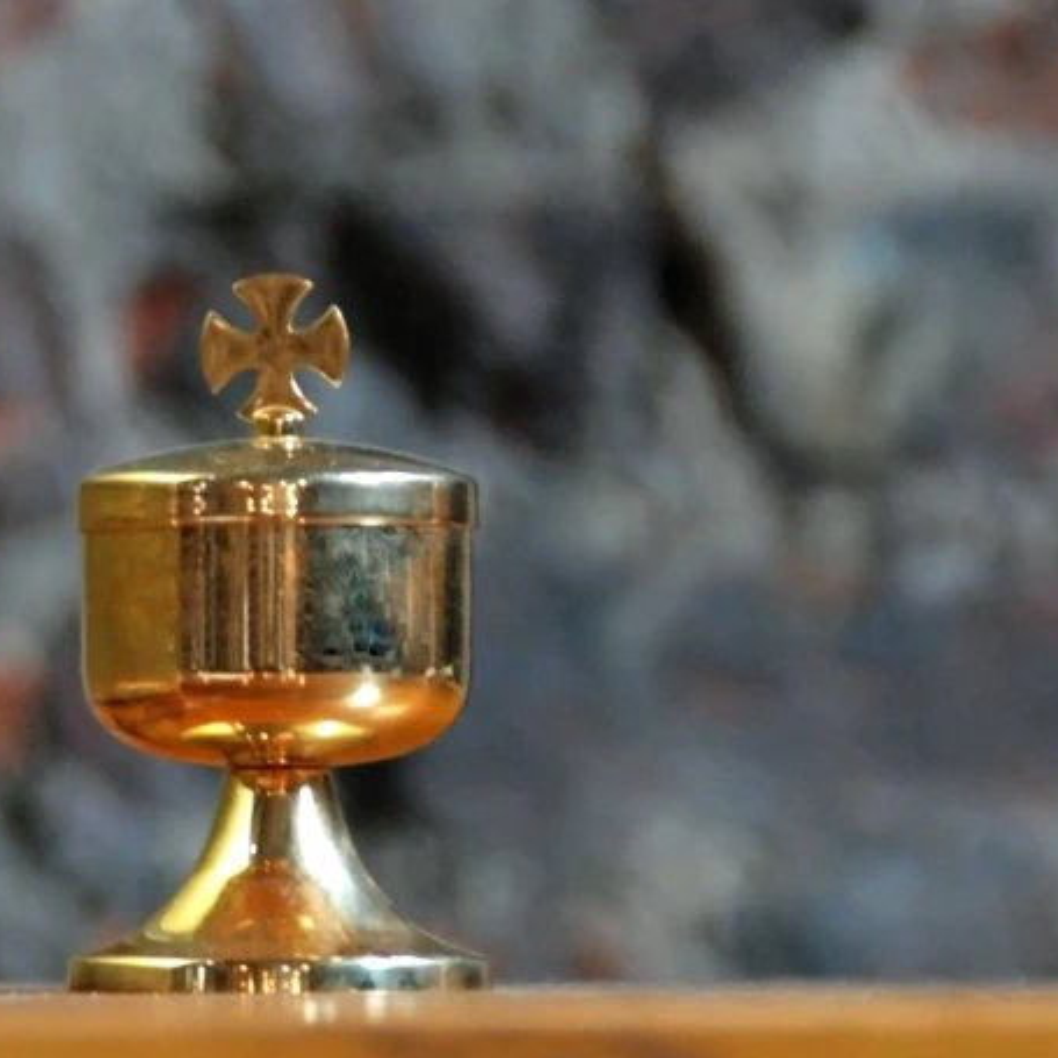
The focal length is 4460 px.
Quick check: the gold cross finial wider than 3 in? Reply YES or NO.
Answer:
NO
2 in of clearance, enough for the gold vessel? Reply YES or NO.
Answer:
NO
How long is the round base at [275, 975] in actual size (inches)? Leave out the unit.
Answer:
3.8
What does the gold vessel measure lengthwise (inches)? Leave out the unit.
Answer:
6.6
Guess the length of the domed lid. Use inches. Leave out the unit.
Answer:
3.6
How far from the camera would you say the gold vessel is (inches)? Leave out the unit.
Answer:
41.0
